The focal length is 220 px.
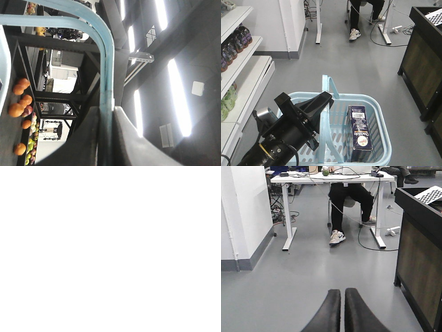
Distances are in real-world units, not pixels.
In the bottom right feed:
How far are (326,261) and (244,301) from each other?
2.604 feet

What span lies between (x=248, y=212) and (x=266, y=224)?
50.2 centimetres

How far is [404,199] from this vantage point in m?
1.363

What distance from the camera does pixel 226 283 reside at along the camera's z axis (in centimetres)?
183.4

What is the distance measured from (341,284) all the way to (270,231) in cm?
129.5

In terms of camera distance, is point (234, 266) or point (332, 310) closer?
point (332, 310)

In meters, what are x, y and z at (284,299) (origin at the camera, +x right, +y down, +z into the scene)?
(-0.336, 0.368, 1.599)

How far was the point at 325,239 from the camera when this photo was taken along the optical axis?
2.609m

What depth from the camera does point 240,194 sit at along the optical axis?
1806 mm

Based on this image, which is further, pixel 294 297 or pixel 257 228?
pixel 257 228

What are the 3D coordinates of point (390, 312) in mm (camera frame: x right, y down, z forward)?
(392, 420, 1425)

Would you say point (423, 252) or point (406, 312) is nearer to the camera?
point (423, 252)

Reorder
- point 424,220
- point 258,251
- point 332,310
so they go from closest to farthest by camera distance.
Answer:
point 332,310 → point 424,220 → point 258,251

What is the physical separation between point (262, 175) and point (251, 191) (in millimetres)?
433

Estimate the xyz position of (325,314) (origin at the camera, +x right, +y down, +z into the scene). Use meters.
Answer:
(-0.002, 0.026, 0.087)

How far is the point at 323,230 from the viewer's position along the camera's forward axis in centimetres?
289.0

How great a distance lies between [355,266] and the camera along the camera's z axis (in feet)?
6.586

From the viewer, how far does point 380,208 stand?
244.0cm

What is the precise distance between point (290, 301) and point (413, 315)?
0.843m

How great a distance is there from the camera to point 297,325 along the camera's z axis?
1.370m

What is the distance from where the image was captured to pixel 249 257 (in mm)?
1967

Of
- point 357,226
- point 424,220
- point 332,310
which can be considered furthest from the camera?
point 357,226

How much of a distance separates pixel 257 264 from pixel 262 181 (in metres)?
0.897
